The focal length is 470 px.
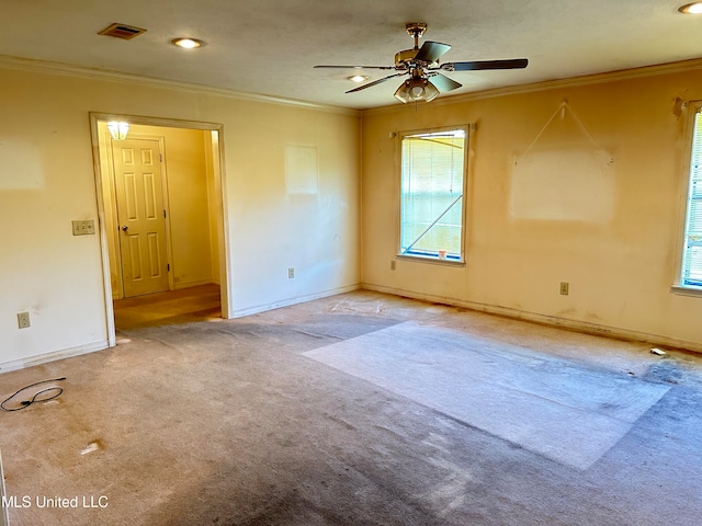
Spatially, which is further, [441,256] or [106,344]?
[441,256]

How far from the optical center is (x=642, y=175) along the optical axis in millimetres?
4031

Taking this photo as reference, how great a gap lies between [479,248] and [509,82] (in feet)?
5.62

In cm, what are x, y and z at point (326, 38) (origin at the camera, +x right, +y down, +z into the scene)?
(-16, -146, 307)

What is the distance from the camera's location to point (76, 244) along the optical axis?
3893 mm

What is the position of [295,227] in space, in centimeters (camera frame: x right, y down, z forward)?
(-65, -42, 555)

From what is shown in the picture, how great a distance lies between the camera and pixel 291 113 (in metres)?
5.33

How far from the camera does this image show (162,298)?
5988 mm

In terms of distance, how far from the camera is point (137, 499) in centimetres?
211

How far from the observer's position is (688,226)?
3.88m

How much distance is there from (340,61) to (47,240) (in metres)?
2.71

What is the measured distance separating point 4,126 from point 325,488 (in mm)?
3434

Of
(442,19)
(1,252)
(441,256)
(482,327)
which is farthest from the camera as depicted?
(441,256)

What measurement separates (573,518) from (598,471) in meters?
0.43

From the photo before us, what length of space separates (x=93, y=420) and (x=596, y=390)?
127 inches

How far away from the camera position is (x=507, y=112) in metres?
4.79

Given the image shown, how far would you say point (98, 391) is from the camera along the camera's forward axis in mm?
3232

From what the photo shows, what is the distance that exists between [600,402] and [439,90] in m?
2.31

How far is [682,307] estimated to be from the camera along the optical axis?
156 inches

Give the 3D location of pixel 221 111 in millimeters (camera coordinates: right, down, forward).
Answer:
(-1304, -1524, 4719)

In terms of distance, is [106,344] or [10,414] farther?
[106,344]

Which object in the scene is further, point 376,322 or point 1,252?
point 376,322

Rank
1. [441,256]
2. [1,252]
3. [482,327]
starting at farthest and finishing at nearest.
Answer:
[441,256] > [482,327] > [1,252]
